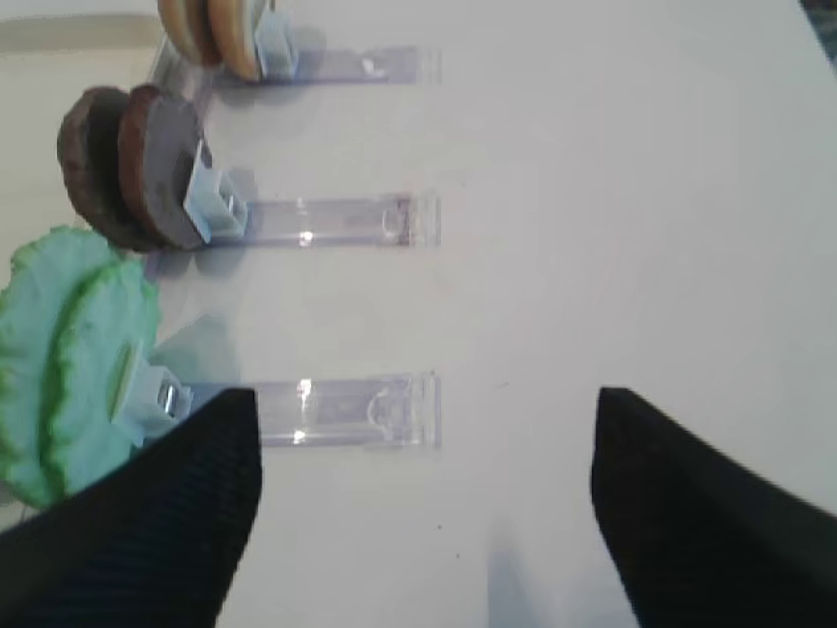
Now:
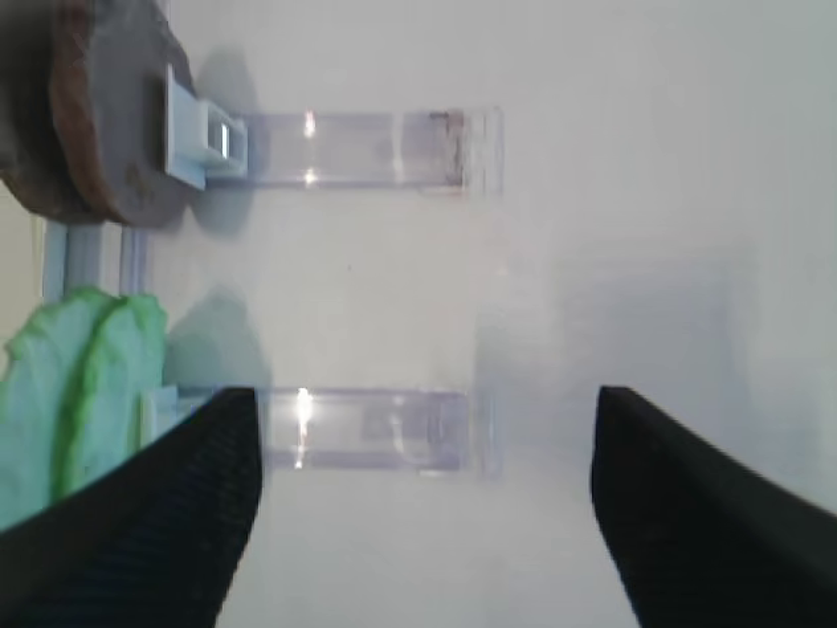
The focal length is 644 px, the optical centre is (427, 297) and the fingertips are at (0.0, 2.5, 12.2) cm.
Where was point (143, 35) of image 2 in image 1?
[186, 122]
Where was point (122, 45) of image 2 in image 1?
[172, 117]
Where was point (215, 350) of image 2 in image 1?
[196, 359]
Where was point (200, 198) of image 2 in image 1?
[202, 252]
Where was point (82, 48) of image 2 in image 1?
[148, 99]
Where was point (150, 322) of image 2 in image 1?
[150, 297]
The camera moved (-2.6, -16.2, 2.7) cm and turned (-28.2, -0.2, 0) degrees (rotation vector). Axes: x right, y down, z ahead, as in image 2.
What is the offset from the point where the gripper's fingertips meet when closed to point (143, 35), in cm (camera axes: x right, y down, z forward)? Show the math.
In image 1: (186, 122)
Lens distortion: small
With the camera's turn undone = (186, 122) rotated by (28.2, 0.2, 0) degrees = (110, -311)
Shift in y = -311 − 35 = -346 px
Pixels from centre = -311 − 297 = -608 px
Depth = (focal length × move down − pixels from centre × move ahead) ÷ shift = (644 × (-16.2) − (-608) × 2.7) ÷ (-346) = (-10432.8 − (-1641.6)) ÷ (-346) = -8791.2 ÷ (-346) = 25.4 cm
Right of the camera ≈ -11.0 cm
Down from the camera ≈ -10.2 cm
From the fingertips = (right, down, depth) − fingertips = (-11.0, -10.2, 25.4) − (0.0, 2.5, 12.2) = (-11.0, -12.7, 13.2) cm
Between the fingers? no
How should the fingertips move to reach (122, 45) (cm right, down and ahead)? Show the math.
In image 1: (172, 117)
Lens distortion: small
With the camera's turn undone = (172, 117) rotated by (28.2, 0.2, 0) degrees = (90, -320)
Shift in y = -320 − 45 = -365 px
Pixels from centre = -320 − 297 = -617 px
Depth = (focal length × move down − pixels from centre × move ahead) ÷ shift = (644 × (-16.2) − (-617) × 2.7) ÷ (-365) = (-10432.8 − (-1665.9)) ÷ (-365) = -8766.9 ÷ (-365) = 24.0 cm
Right of the camera ≈ -11.2 cm
Down from the camera ≈ -9.2 cm
From the fingertips = (right, down, depth) − fingertips = (-11.2, -9.2, 24.0) − (0.0, 2.5, 12.2) = (-11.2, -11.7, 11.8) cm
Between the fingers? no
